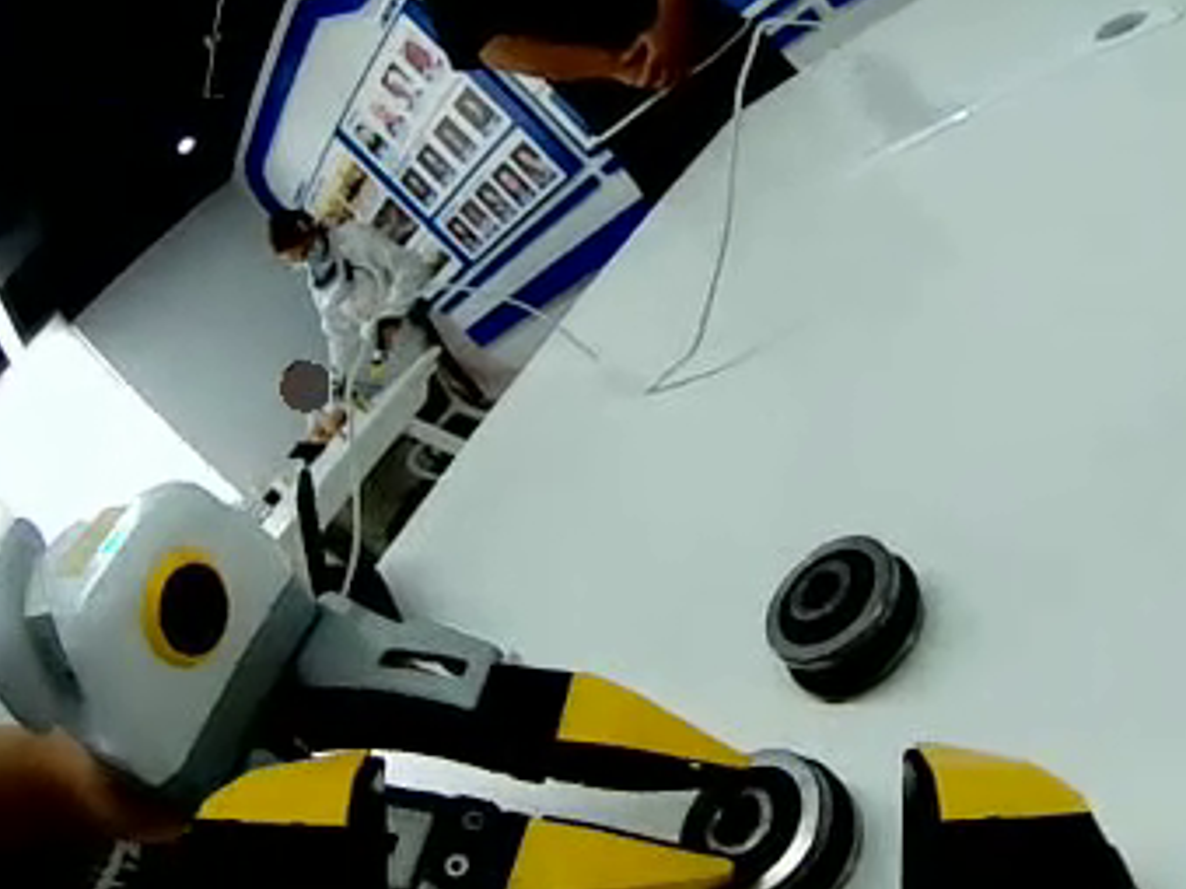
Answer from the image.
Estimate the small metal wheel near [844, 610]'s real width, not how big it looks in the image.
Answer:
4.1 cm.
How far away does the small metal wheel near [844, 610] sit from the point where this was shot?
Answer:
18.0 cm.
